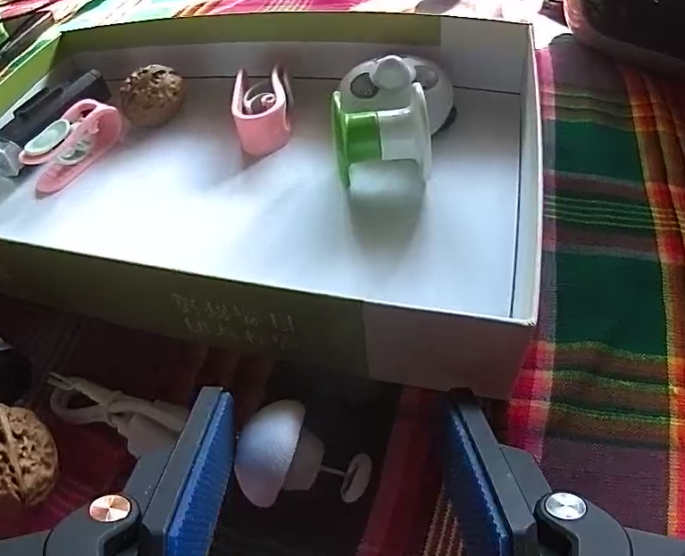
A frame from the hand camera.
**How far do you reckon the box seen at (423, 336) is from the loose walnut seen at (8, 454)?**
around 10.6 cm

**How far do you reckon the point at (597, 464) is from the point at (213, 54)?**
around 23.0 cm

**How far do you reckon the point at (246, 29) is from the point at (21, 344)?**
around 16.3 cm

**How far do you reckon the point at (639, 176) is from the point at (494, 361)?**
around 11.6 cm

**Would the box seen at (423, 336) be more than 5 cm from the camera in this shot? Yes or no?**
yes

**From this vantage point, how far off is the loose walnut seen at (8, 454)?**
around 11.4 cm

